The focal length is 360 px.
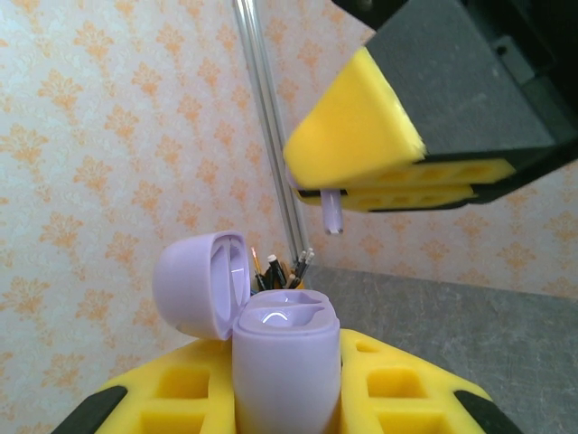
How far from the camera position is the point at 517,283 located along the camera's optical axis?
65.7 cm

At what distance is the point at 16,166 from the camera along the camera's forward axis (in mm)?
455

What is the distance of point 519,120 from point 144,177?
591 mm

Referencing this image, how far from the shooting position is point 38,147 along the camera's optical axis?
47.4 cm

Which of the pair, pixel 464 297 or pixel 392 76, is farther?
pixel 464 297

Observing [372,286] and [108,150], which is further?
[372,286]

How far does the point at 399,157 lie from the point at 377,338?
53.6 cm

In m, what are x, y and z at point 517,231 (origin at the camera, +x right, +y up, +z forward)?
(0.412, -0.023, 0.622)

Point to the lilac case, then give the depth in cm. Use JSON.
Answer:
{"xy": [287, 370], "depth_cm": 5.8}

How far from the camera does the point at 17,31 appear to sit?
45.3 centimetres

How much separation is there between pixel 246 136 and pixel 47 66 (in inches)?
15.34

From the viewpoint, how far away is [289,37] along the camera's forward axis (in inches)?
28.70

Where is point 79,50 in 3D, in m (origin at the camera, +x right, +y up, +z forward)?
(-0.298, 0.243, 0.510)

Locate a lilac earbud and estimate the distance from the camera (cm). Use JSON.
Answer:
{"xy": [331, 212], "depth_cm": 11.3}

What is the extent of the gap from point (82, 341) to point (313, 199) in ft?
1.783

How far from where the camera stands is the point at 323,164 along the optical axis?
10.2 centimetres

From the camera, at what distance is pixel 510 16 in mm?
106

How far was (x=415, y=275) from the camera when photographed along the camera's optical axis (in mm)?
775

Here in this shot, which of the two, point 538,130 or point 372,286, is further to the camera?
point 372,286
